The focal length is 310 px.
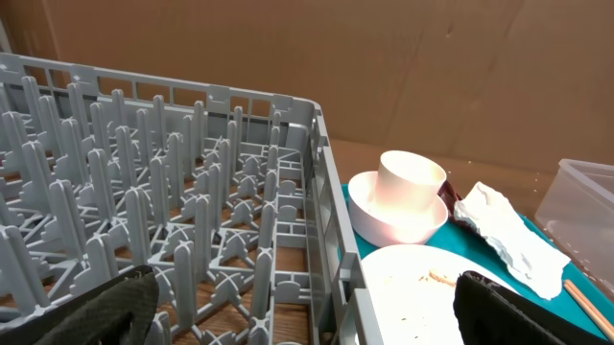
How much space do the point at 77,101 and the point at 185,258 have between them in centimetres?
35.5

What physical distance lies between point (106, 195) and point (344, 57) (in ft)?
1.38

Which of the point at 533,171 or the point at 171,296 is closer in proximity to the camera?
the point at 171,296

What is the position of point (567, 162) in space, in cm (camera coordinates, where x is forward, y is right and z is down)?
(43.6, 36.7, -1.6)

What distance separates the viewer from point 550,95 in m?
0.57

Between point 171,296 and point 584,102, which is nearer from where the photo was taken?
point 171,296

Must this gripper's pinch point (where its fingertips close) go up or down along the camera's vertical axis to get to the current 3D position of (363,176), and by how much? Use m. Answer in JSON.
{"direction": "up", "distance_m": 0.029}

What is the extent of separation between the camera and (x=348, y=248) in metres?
0.21

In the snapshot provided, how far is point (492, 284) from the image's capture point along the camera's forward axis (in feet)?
0.27

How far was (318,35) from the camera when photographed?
52.6 centimetres

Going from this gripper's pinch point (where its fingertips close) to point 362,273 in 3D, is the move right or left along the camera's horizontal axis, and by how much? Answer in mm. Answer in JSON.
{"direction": "right", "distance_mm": 35}

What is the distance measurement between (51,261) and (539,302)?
481 mm

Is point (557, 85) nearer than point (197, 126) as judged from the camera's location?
No

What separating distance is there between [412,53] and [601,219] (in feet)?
1.17

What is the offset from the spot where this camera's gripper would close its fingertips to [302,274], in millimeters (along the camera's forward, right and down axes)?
(186, -3, 58)

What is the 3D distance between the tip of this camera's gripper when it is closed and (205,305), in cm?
18.2

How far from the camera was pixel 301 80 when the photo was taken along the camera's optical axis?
56.6 cm

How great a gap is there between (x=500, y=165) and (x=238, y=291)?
0.62m

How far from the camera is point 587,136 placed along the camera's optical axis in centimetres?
61.9

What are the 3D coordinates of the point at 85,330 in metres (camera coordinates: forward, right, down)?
(0.066, -0.047, 0.033)

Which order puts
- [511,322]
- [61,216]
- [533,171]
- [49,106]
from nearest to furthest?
1. [511,322]
2. [61,216]
3. [49,106]
4. [533,171]

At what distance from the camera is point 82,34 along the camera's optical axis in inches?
21.24

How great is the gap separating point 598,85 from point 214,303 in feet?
2.41

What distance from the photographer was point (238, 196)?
14.81 inches

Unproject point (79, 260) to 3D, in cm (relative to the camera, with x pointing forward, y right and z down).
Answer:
(26.7, -19.7, 7.5)

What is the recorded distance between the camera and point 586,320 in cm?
32.1

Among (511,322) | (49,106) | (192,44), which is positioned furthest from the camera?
(192,44)
